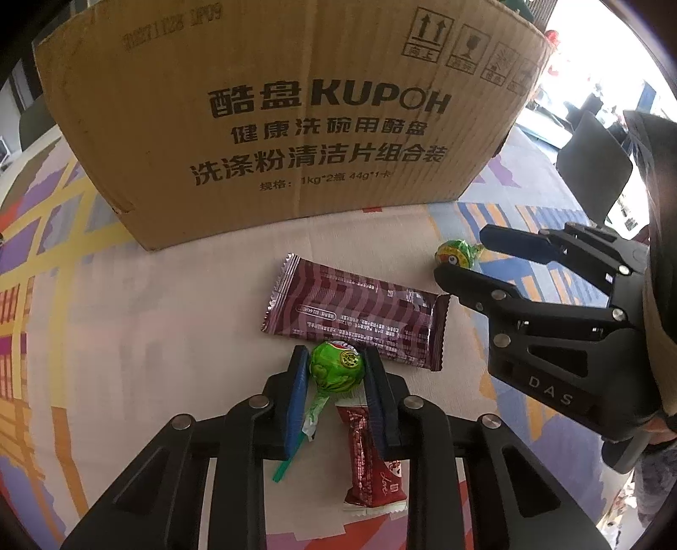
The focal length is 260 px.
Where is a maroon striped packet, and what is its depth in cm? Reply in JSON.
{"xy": [318, 302], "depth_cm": 13.1}
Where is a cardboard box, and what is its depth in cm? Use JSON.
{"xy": [207, 119], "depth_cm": 7.4}
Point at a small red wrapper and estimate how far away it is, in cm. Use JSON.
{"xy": [377, 480], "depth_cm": 9.0}
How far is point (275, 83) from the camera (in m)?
0.069
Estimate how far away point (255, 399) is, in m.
0.078
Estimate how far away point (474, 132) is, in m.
0.110
